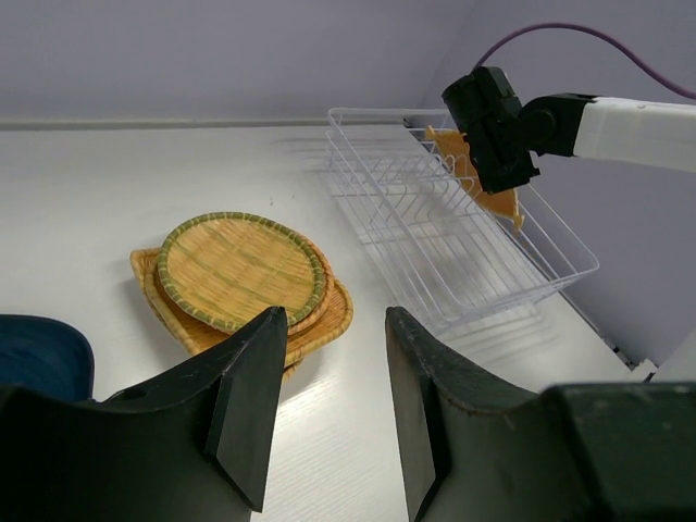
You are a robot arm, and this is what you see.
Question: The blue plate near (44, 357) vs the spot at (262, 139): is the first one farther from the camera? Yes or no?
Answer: No.

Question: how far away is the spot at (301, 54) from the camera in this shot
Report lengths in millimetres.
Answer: Looks like 757mm.

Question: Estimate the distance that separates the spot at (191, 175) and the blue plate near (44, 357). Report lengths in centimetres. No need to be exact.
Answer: ~33cm

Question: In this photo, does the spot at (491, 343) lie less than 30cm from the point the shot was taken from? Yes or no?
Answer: No.

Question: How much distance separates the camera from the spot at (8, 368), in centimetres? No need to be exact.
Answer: It's 36cm away.

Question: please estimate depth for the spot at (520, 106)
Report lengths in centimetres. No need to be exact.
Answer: Looks like 49cm.

